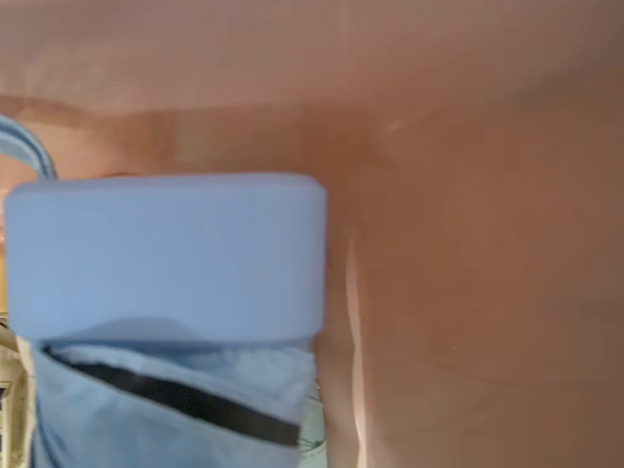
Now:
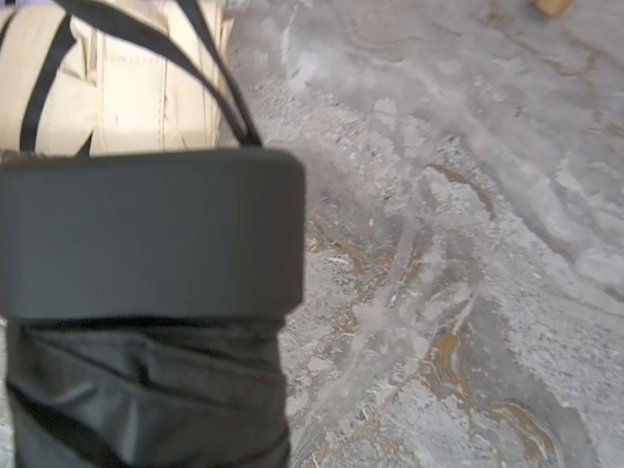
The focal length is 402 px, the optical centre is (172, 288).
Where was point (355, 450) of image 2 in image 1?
out of view
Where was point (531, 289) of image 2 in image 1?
out of view
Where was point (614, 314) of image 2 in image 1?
out of view
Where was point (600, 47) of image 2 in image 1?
out of view
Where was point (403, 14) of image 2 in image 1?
out of view
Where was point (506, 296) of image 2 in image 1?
out of view
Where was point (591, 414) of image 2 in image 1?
out of view
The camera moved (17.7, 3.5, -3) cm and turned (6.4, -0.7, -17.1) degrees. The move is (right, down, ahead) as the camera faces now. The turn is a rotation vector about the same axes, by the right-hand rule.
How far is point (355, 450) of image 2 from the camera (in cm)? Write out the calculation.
In image 1: out of view, so can't triangulate
Depth by eye ≈ 19.7 cm
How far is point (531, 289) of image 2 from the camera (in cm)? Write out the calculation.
In image 1: out of view, so can't triangulate
Depth by eye ≈ 19.7 cm
